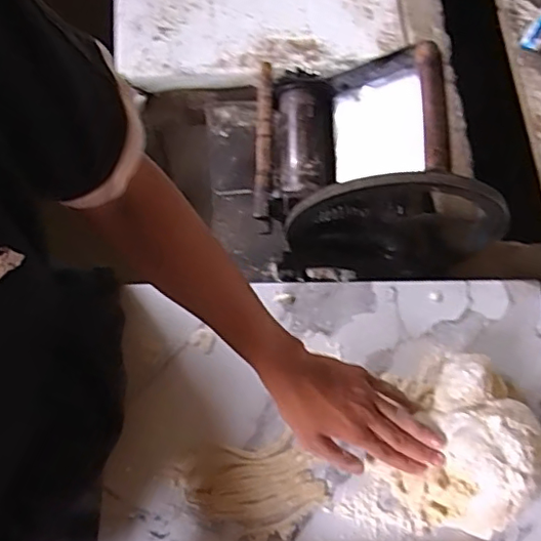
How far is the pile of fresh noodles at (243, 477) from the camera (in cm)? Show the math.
Edges: (180, 483), (326, 484)
Actual size ≈ 14.9 cm
Size in pixels = √((326 − 180)² + (484 − 483)²) = 146 px
Focal length ≈ 590 px
Distance from the camera = focal length × actual size / size in pixels = 590 × 14.9 / 146 = 60.2 cm
